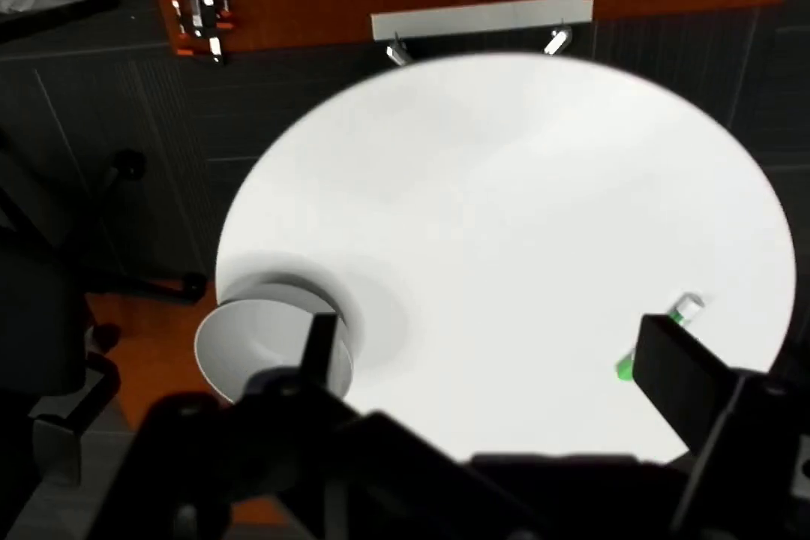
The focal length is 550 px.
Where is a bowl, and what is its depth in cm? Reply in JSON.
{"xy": [289, 295], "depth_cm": 55.7}
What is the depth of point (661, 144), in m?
0.465
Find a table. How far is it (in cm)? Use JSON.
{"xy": [499, 188], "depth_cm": 50.7}
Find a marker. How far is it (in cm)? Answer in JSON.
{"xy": [688, 306], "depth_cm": 54.4}
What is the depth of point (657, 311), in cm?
55.7
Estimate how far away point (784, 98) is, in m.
1.168
